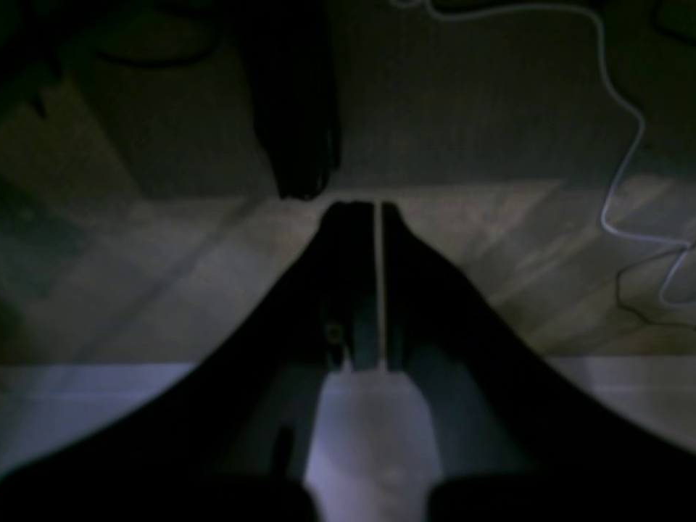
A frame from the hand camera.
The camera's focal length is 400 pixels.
Check: the spot at <389, 43> nearer than 100 cm to camera? (yes/no) yes
What's the depth to the spot at <572, 168>? 66.9 cm
Which is more close to camera, the spot at <578, 293> or the spot at <692, 20>? the spot at <692, 20>
depth from camera for the spot at <223, 46> 54.8 cm
How far off is the spot at <668, 312> from whoever took this picture? 98.6 cm
